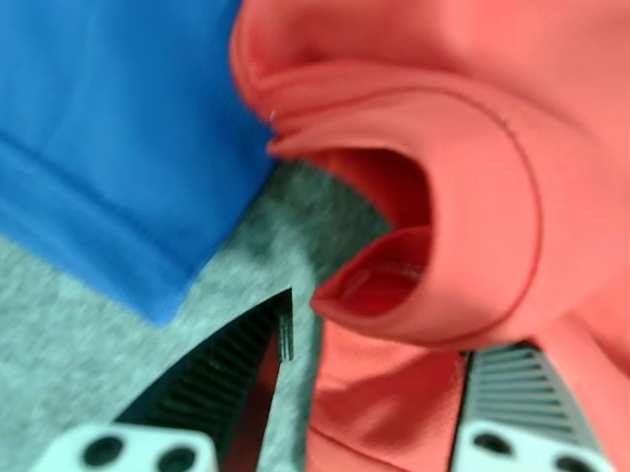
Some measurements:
- How far off is the spot at (x=16, y=239) from whoever took this picture?
A) 31.1 cm
B) 12.6 cm
C) 19.8 cm
D) 8.0 cm
- B)
- Next: the spot at (x=295, y=400) or the spot at (x=223, y=104), which is closer to the camera?
A) the spot at (x=223, y=104)
B) the spot at (x=295, y=400)
- A)
- distance camera the blue shirt near (x=108, y=116)
A) 12.1 cm
B) 2.5 cm
C) 5.5 cm
- A)
- Report the depth value at the spot at (x=257, y=143).
A) 12.4 cm
B) 22.9 cm
- A)
- Please report the distance between the lens and the spot at (x=144, y=149).
A) 12.2 cm
B) 59.1 cm
C) 26.9 cm
D) 5.6 cm
- A)
- Range to the spot at (x=191, y=144)?
A) 12.3 cm
B) 22.1 cm
C) 39.9 cm
- A)
- From the camera's point of view, is the spot at (x=81, y=173) more than 6 cm away?
A) Yes
B) No
- A)
